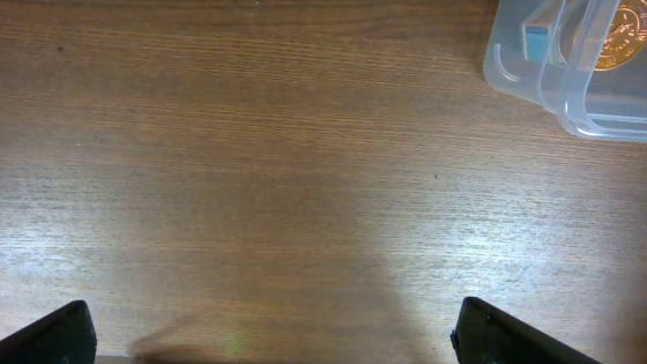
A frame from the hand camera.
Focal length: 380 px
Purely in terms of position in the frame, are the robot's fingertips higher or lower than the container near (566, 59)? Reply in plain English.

The robot's fingertips are lower in the frame.

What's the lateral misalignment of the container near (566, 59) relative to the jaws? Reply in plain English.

The side offset from the fingertips to the container works out to 13 cm to the right.

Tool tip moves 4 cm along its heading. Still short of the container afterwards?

Yes

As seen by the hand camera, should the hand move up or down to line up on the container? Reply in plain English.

To point right at the container, the image-frame shift for the gripper is up.

